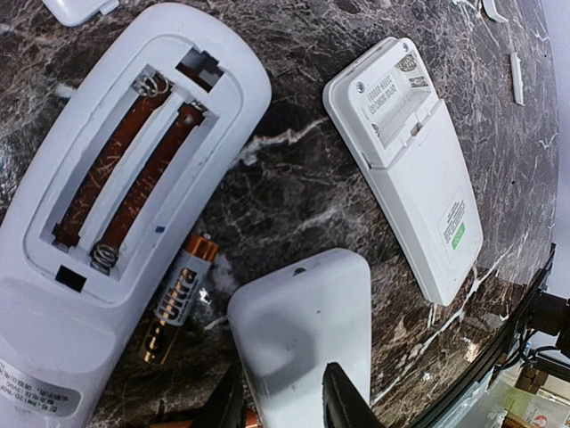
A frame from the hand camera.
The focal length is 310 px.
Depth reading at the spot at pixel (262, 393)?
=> It's 9.2 centimetres away.
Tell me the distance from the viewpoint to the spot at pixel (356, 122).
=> Somewhere near 10.0 centimetres.
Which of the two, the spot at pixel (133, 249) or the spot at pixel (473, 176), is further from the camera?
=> The spot at pixel (473, 176) is further away.
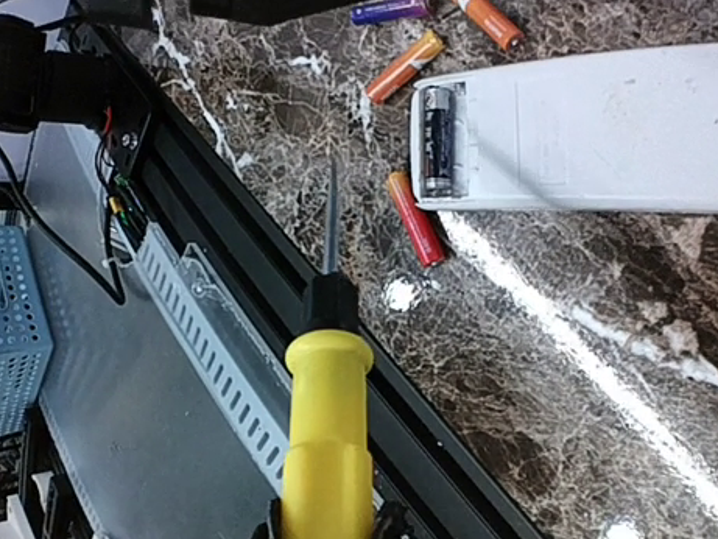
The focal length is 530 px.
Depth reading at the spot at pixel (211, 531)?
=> It's 35.2 centimetres away.
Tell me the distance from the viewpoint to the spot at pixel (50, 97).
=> Somewhere near 35.9 centimetres.
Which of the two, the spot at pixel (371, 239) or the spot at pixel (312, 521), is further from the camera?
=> The spot at pixel (371, 239) is further away.
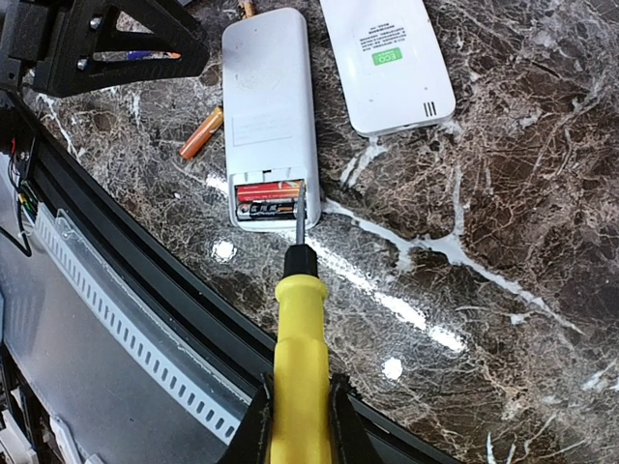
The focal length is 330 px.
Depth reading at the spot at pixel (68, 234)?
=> It's 28.8 centimetres away.
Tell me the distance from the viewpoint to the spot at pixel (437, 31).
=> Somewhere near 14.9 centimetres.
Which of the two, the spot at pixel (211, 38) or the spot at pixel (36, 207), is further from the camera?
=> The spot at pixel (36, 207) is further away.
